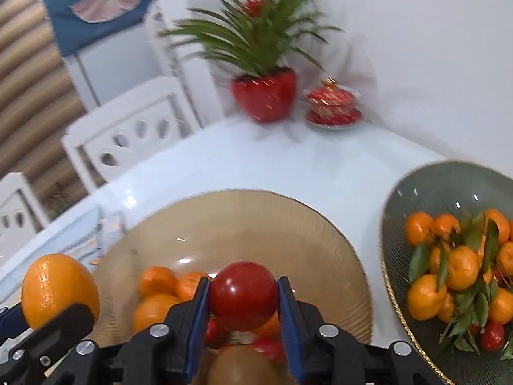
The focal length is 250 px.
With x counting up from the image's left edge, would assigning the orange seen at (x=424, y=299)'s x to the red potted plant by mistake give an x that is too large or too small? too large
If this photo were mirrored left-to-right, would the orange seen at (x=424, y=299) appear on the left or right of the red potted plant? left
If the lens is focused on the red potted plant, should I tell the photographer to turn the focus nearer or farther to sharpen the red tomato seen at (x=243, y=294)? nearer
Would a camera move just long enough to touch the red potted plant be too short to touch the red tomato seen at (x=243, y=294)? no
